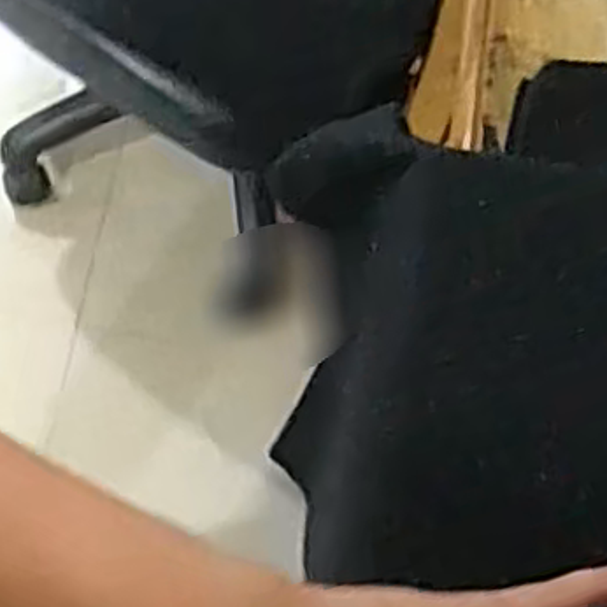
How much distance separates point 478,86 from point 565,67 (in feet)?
0.162

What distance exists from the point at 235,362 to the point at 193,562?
0.989 m

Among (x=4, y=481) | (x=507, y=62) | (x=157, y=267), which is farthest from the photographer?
(x=157, y=267)

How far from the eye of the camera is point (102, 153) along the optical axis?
1.414 m

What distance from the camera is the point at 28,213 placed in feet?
4.777

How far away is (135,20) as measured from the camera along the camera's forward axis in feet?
3.905

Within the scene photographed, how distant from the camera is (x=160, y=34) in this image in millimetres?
1208

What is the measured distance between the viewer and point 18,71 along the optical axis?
57.54 inches

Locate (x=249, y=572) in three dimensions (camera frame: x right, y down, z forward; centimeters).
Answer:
(-1.5, 7.5, 30.7)

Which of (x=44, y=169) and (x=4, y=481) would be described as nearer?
(x=4, y=481)

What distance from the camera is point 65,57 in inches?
43.78

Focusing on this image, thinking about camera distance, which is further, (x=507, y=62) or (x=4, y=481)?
(x=507, y=62)

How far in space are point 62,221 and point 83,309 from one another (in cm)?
12.9

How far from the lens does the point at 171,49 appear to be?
1.220 meters

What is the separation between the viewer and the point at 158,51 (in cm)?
121.7

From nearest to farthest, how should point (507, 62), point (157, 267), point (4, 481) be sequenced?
point (4, 481) → point (507, 62) → point (157, 267)

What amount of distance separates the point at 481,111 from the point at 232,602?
39.0cm

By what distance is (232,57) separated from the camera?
122.5 centimetres

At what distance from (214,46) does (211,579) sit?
99.1cm

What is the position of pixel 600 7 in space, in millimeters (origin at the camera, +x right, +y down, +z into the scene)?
(171, -170, 641)

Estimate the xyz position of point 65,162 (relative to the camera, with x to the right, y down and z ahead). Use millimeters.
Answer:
(-311, -185, 1428)

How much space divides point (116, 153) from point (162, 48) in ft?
0.752
